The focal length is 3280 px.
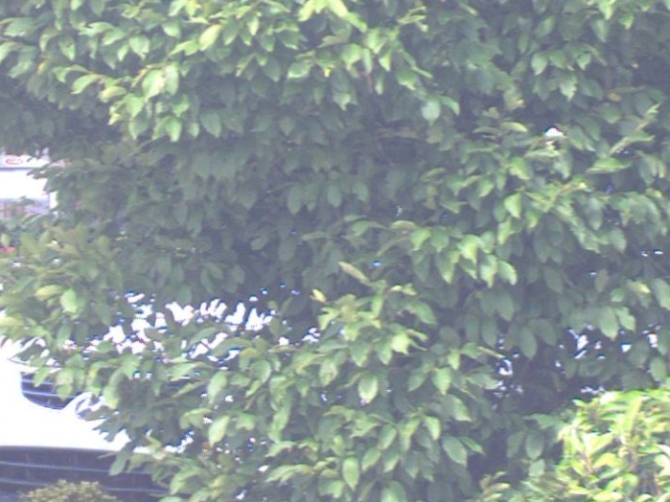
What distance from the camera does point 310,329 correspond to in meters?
7.42

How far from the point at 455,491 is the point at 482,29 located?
1.03m

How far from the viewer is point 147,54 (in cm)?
622

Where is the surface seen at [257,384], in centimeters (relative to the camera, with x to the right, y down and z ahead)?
(-17, 29, 712)

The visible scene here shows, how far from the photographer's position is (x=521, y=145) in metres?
6.43

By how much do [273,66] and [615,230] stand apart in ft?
2.73

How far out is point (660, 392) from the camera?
22.0 feet

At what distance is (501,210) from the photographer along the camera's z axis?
6.32 metres

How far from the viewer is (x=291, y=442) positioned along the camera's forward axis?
6729 millimetres

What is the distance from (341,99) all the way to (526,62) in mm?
536

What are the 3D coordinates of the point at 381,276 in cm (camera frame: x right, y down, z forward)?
(9, 5, 665)

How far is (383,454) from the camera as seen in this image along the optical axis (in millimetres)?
6588

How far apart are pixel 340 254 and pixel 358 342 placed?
0.32 meters

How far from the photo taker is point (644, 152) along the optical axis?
641 centimetres

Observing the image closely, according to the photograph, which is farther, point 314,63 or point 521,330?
point 521,330

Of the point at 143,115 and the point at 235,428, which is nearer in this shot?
the point at 143,115

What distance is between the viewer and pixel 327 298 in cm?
684

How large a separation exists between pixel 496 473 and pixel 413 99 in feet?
3.00

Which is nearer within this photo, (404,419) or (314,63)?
(314,63)

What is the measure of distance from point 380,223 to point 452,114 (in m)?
0.29

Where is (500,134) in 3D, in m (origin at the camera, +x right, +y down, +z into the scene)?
(0.33, -0.23, 6.59)
